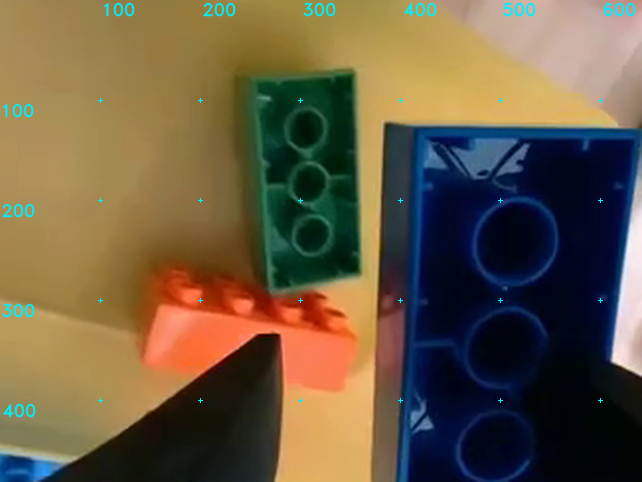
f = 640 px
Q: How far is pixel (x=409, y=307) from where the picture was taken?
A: 8.9 centimeters
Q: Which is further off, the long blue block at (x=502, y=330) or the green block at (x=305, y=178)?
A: The green block
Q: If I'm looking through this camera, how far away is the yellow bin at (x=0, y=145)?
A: 18.0 centimeters
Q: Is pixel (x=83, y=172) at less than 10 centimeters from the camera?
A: Nope
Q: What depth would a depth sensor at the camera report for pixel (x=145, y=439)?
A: 6.8 centimeters
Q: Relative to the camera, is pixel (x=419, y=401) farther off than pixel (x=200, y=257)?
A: Nope
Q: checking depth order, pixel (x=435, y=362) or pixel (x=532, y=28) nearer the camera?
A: Pixel (x=435, y=362)
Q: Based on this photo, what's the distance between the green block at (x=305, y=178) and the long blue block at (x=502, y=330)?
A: 10.9 centimeters
